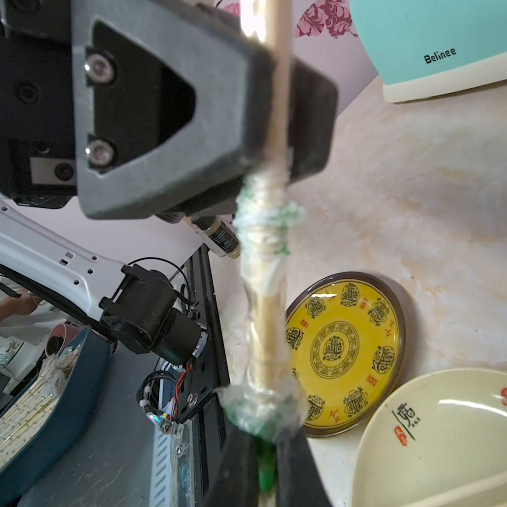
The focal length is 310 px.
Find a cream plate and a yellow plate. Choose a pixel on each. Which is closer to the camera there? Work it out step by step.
Cream plate: pixel (462, 425), depth ≈ 19.6 cm
Yellow plate: pixel (347, 330), depth ≈ 30.4 cm
Depths: 19.6 < 30.4
Answer: cream plate
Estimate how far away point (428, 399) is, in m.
0.212
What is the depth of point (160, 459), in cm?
37.7
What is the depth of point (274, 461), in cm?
7.0
